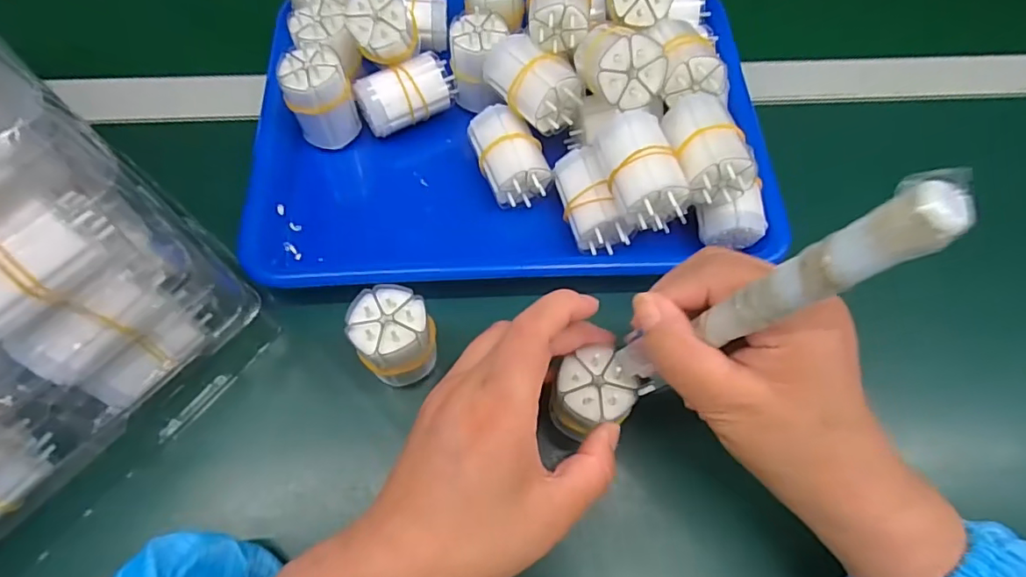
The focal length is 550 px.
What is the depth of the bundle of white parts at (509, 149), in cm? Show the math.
Edge pixels: (481, 111), (531, 206)
Physical size parallel to the image plane ≈ 7.0 cm
Size in pixels = √((531 − 481)² + (206 − 111)²) = 107 px
Depth = focal length × physical size ÷ size in pixels = 550 × 7.0 ÷ 107 = 36.0 cm
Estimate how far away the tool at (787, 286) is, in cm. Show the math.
Edge pixels: (641, 383), (970, 186)
Physical size parallel to the image plane ≈ 14.1 cm
Size in pixels = √((970 − 641)² + (383 − 186)²) = 383 px
Depth = focal length × physical size ÷ size in pixels = 550 × 14.1 ÷ 383 = 20.2 cm
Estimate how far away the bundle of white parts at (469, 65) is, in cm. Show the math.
Edge pixels: (475, 12), (475, 113)
Physical size parallel to the image plane ≈ 6.9 cm
Size in pixels = 113 − 12 = 101 px
Depth = focal length × physical size ÷ size in pixels = 550 × 6.9 ÷ 101 = 37.6 cm
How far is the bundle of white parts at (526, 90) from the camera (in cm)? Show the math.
Edge pixels: (493, 46), (576, 115)
Physical size parallel to the image plane ≈ 6.7 cm
Size in pixels = √((576 − 493)² + (115 − 46)²) = 108 px
Depth = focal length × physical size ÷ size in pixels = 550 × 6.7 ÷ 108 = 34.1 cm
